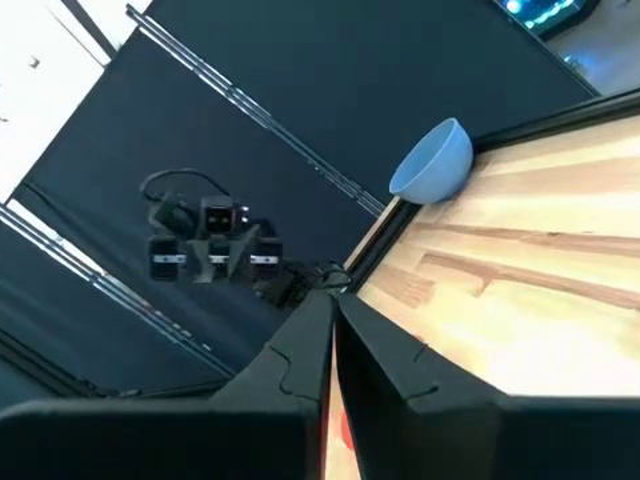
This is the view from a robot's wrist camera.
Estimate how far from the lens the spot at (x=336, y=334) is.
0.3 feet
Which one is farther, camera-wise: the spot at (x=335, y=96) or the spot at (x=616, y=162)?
the spot at (x=335, y=96)
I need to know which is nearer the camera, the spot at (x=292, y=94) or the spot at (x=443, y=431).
the spot at (x=443, y=431)
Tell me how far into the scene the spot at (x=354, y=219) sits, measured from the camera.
5.9 feet
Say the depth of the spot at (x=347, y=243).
5.9 feet
